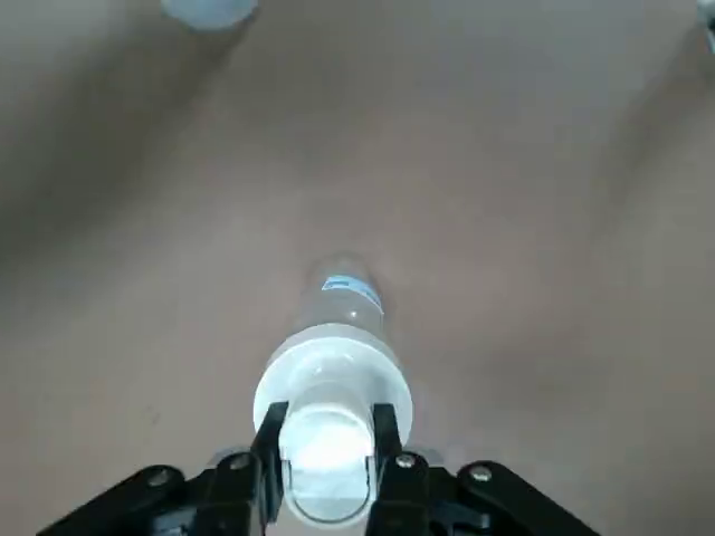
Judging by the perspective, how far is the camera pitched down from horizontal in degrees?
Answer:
82
